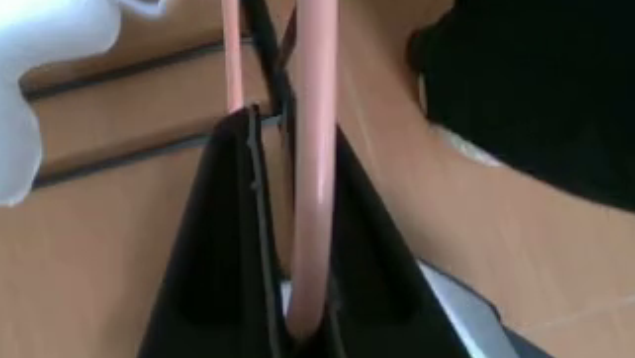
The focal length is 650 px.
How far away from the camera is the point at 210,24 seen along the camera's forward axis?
1.275m

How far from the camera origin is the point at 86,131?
1201 millimetres

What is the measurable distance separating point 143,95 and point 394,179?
1.687 ft

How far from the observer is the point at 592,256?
133.7 centimetres

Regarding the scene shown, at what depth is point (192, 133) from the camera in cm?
122.9

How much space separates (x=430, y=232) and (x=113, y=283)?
0.605m

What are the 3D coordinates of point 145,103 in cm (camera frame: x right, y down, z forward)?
(-33.5, -14.7, 123.0)

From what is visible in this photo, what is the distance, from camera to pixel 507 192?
1.321 m

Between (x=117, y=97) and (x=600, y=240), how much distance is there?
98.3cm

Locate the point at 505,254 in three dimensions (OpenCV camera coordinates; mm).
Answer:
(355, 143, 1302)

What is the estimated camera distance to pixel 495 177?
1.319 m

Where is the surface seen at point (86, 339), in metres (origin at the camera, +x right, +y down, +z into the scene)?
(-0.417, 0.292, 1.132)

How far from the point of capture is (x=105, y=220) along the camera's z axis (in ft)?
3.851

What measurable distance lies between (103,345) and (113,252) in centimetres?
16.8

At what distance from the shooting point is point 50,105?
47.24 inches

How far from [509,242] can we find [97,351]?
0.802 metres

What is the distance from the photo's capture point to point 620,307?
1.333m

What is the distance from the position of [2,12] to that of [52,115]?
2.003ft
